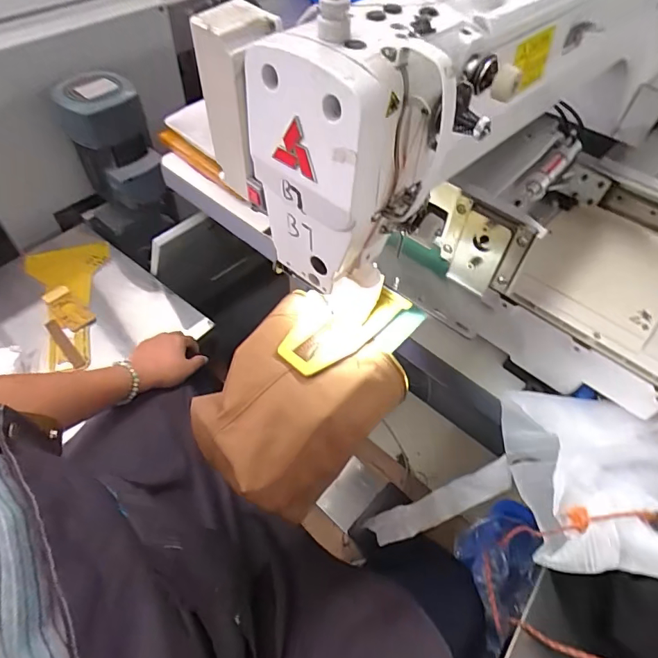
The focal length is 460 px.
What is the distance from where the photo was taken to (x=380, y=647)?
0.497 metres

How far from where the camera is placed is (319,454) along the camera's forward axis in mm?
448

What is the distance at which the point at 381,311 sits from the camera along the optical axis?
46.7 cm

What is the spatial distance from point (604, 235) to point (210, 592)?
60.0 centimetres

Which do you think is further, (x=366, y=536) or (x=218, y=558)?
(x=366, y=536)

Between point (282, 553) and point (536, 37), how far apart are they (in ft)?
2.104

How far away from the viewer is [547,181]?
1.544ft

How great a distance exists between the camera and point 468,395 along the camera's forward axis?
23.54 inches

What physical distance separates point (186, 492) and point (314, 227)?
428mm

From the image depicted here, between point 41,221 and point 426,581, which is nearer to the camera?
point 426,581

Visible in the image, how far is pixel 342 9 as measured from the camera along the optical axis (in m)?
0.251

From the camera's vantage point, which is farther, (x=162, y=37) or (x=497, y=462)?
(x=162, y=37)

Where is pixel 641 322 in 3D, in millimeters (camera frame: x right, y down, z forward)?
(333, -7, 487)

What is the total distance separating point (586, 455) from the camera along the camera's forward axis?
0.466m

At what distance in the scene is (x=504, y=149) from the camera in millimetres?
450

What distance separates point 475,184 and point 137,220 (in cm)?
91.7

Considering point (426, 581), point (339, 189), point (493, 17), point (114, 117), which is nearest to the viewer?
point (339, 189)

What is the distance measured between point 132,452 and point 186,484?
81mm

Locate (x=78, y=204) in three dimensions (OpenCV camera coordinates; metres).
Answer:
(-0.592, -0.295, 1.079)

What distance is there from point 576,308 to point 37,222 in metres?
1.168

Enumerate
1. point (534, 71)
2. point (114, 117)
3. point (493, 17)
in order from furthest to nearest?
point (114, 117) > point (534, 71) > point (493, 17)

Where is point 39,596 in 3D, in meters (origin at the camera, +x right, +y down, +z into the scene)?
(-0.151, 0.139, 0.238)

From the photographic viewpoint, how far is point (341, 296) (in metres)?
0.434
